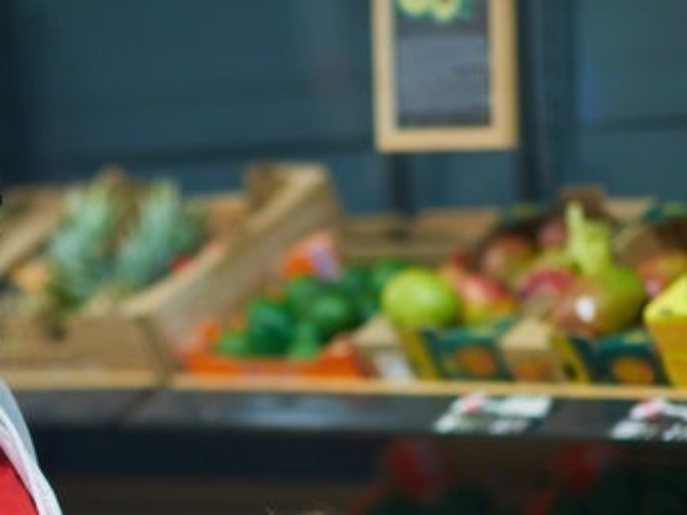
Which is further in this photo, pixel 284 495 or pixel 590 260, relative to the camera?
pixel 284 495

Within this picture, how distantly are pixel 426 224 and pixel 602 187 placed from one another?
458 millimetres

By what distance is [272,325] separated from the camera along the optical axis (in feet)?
15.0

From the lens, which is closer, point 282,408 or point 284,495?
point 282,408

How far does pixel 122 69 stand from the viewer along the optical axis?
602 cm

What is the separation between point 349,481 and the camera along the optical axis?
213 inches

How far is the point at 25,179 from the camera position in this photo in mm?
6321

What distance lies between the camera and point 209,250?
4921 mm

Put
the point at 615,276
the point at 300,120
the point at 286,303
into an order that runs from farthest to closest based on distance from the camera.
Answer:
1. the point at 300,120
2. the point at 286,303
3. the point at 615,276

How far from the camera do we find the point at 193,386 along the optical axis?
450 centimetres

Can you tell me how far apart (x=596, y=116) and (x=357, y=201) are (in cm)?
82

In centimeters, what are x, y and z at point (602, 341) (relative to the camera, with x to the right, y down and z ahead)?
(50, 16, 373)

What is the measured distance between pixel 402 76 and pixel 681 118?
959mm

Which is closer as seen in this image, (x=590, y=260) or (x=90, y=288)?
(x=590, y=260)

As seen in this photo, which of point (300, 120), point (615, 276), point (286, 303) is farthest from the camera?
point (300, 120)

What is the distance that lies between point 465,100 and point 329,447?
1.63 m

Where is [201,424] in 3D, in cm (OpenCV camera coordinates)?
(-31, 37, 427)

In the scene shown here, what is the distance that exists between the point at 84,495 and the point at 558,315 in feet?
8.14

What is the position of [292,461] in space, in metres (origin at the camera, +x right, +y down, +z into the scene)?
(-0.14, 0.58, 5.50)

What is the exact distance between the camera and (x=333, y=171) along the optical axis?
5.56 metres

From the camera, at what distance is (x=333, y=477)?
5.44m

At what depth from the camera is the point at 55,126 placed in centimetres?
623

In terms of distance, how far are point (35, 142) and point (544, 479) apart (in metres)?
2.26
